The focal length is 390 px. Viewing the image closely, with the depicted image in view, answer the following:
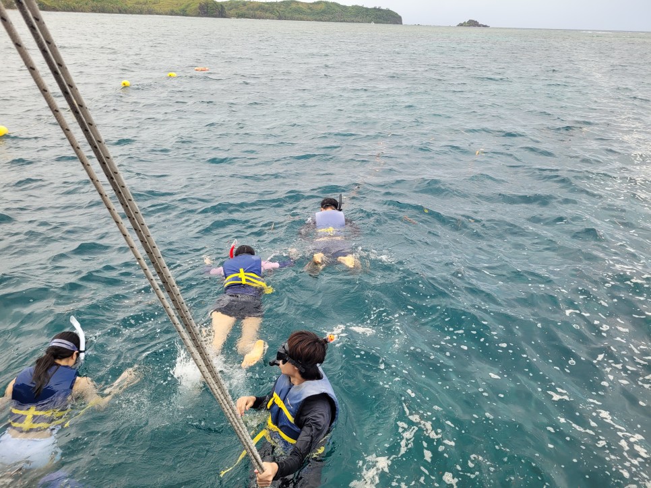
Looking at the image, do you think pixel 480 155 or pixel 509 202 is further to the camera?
pixel 480 155

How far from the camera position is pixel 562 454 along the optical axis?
185 inches

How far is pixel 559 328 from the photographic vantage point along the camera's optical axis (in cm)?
664

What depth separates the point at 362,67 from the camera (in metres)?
40.1

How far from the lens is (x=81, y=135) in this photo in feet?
52.3

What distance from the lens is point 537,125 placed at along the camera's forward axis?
19.4m

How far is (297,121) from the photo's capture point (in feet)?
66.3

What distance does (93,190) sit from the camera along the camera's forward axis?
486 inches

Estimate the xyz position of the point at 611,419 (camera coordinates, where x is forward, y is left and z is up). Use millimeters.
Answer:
(5105, -3714, -2275)

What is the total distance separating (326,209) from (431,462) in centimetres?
580

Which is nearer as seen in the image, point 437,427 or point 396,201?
point 437,427

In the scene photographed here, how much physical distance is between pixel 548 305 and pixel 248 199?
8078mm

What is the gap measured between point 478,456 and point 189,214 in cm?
869

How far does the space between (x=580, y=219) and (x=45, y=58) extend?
1146 centimetres

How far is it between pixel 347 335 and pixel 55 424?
13.3ft

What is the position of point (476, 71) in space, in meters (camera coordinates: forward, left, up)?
(38.94, -14.91, 17.08)

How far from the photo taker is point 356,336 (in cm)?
654

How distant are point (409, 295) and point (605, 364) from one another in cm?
317

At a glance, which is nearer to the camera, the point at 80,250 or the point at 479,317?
the point at 479,317

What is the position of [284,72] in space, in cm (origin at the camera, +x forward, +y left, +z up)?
(3550, 368, 1551)

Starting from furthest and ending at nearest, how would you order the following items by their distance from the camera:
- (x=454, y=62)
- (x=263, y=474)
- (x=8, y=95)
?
(x=454, y=62), (x=8, y=95), (x=263, y=474)

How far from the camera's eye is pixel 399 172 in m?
13.9

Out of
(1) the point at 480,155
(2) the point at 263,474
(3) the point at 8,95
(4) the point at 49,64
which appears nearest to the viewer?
(4) the point at 49,64
